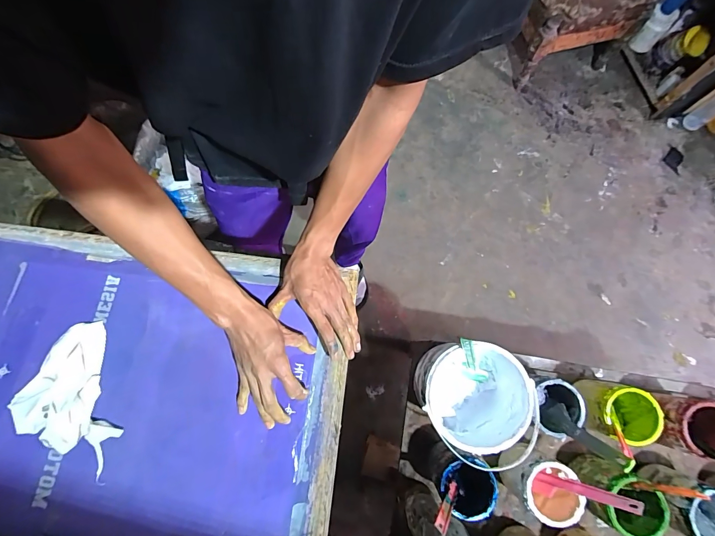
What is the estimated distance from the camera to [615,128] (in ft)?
5.476

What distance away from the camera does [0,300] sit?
53.1 centimetres

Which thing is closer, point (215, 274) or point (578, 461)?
point (215, 274)

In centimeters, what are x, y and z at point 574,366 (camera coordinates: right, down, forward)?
(52.0, 23.7, 81.2)

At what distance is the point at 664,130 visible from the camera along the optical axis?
1.726 m

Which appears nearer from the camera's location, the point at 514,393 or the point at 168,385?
the point at 168,385

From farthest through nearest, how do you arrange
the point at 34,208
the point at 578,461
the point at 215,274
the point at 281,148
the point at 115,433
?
the point at 34,208
the point at 578,461
the point at 115,433
the point at 215,274
the point at 281,148

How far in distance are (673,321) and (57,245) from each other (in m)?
2.025

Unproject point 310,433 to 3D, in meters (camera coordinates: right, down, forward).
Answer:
(-0.067, 0.237, 0.483)

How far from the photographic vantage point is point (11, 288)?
1.764 feet

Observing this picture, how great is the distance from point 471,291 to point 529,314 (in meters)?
0.238

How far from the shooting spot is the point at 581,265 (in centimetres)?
141.9

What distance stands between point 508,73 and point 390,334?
148.0 cm

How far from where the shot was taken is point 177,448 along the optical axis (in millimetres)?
472

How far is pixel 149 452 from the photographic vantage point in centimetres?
47.3

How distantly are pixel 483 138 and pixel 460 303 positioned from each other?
0.784m

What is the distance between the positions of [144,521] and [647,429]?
87.7cm

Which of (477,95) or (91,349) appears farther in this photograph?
(477,95)

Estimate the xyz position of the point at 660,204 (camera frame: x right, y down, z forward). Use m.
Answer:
(1.328, -0.276, 1.496)

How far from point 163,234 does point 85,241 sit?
299 millimetres

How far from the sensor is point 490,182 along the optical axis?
1.507m

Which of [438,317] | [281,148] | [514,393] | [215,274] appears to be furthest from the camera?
[438,317]

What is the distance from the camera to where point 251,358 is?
1.434 ft
